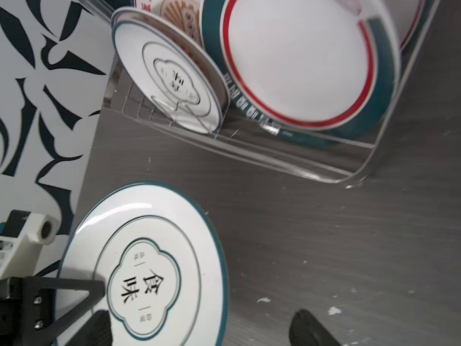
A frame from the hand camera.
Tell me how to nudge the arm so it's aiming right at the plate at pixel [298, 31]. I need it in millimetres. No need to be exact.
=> 91 mm to the right / 92 mm up
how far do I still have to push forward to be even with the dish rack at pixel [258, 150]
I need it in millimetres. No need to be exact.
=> 269 mm
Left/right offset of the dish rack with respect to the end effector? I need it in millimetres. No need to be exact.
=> 79 mm to the right
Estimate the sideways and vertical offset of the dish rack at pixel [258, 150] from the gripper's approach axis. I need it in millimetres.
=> 79 mm to the right / 43 mm down
